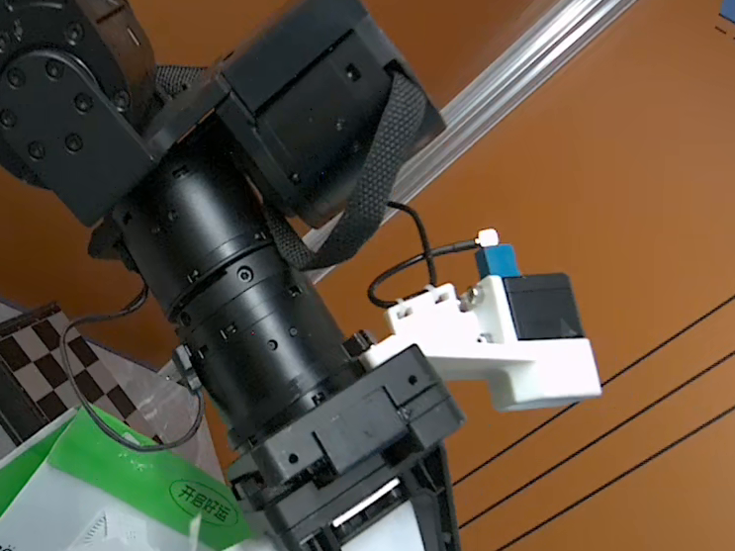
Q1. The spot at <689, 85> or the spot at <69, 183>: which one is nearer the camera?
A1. The spot at <69, 183>.

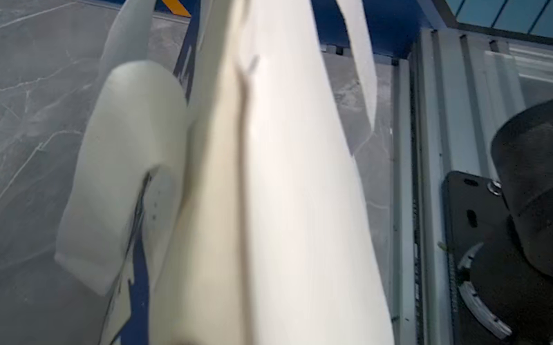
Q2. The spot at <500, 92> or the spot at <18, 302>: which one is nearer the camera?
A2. The spot at <18, 302>.

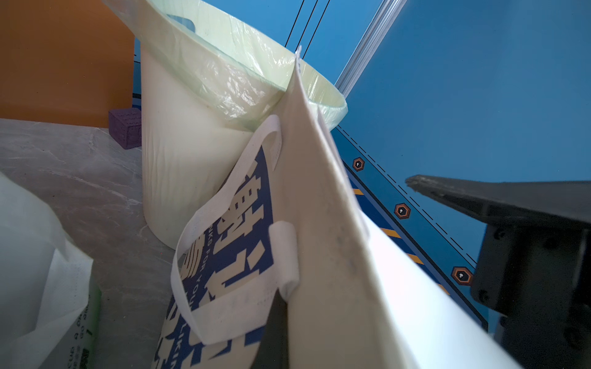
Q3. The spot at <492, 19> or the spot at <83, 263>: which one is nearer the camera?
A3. The spot at <83, 263>.

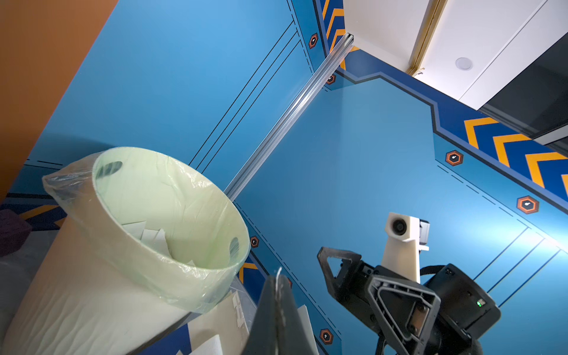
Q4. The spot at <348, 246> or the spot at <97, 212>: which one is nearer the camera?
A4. The spot at <97, 212>.

